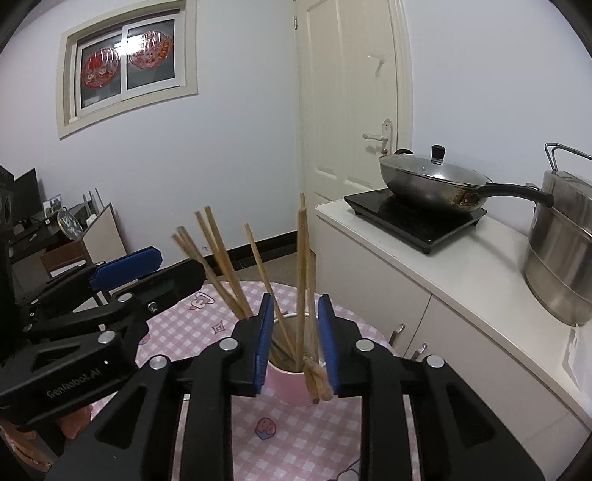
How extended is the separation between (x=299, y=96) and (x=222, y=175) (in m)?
0.759

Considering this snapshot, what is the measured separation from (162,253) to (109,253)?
20.46 inches

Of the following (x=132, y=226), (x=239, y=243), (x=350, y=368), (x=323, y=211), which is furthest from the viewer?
(x=239, y=243)

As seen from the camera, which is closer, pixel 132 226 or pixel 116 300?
pixel 116 300

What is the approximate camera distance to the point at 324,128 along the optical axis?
127.0 cm

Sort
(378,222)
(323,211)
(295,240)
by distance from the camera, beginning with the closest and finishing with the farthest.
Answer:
(378,222) < (323,211) < (295,240)

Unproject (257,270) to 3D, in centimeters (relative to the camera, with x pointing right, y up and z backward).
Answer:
(-28.2, -21.5, -168.7)

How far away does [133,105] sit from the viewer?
3.325ft

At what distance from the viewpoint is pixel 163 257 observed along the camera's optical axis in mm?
1521

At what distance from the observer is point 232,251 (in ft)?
5.725

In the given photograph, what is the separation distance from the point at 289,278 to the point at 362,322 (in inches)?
48.85

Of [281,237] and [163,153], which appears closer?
[163,153]

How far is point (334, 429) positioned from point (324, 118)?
1.391 metres

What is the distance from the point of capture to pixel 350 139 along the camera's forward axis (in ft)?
3.640

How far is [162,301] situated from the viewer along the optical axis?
9.2 centimetres

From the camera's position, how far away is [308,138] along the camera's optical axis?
4.768 feet

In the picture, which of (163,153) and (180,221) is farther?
(180,221)

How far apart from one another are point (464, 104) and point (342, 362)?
0.848 m

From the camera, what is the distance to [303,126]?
1458mm

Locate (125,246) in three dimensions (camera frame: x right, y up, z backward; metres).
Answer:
(-1.195, -0.036, -1.335)

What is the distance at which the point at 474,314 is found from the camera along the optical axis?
0.882 feet

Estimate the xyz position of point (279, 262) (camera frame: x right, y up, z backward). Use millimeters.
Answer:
(-125, -164, -1781)

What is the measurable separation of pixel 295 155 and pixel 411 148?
0.995m
